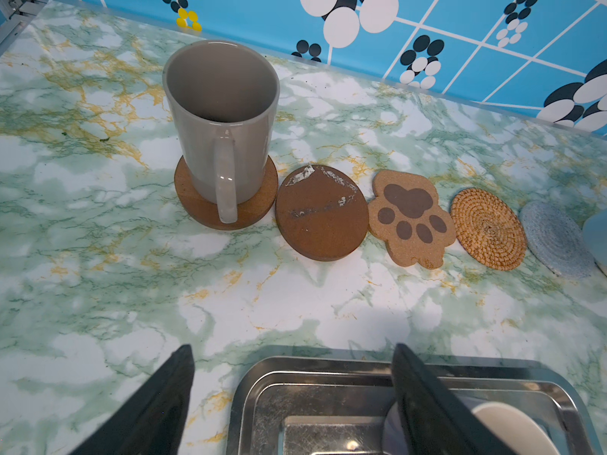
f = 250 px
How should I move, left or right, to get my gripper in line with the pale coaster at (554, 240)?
Right.
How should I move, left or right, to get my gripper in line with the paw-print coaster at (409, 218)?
Right.
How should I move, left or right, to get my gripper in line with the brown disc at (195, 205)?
Left.
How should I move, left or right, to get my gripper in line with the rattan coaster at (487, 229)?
Right.
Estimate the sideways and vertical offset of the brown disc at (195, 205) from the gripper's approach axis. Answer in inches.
Left by 3.8 inches, down by 0.9 inches.
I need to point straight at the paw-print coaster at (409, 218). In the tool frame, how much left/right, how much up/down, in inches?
Right by 5.8 inches, down by 2.4 inches.
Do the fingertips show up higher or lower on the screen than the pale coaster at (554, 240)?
Lower.
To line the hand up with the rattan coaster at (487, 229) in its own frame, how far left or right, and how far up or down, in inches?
Right by 10.2 inches, down by 3.2 inches.
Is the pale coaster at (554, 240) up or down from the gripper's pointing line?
Down.
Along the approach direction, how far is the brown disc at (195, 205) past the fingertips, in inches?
6.9 inches.
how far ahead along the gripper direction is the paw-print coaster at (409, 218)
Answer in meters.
0.212 meters.
